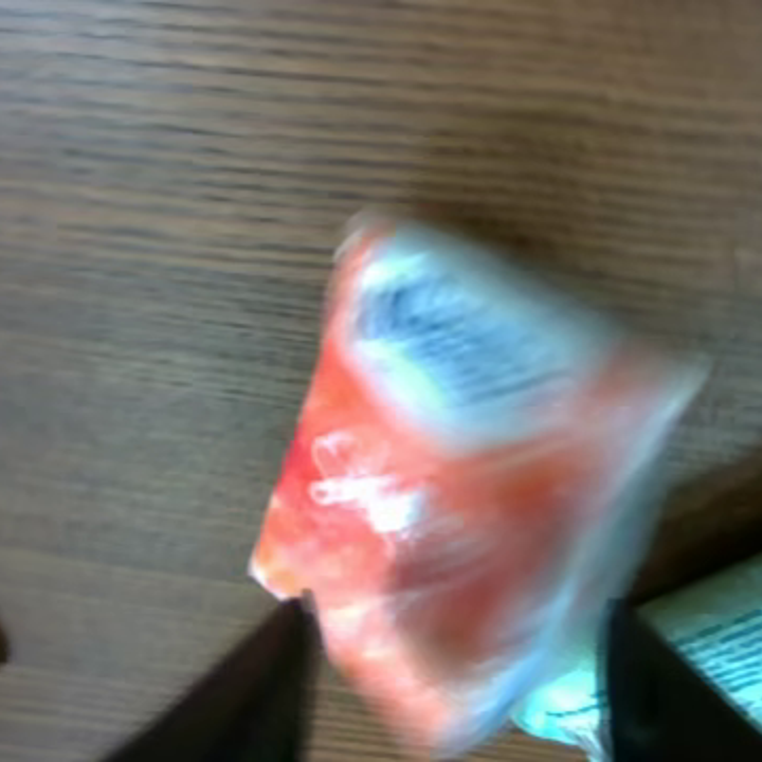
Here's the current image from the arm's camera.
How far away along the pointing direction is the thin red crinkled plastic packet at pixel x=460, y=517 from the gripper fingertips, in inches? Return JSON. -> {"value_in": 0.3}
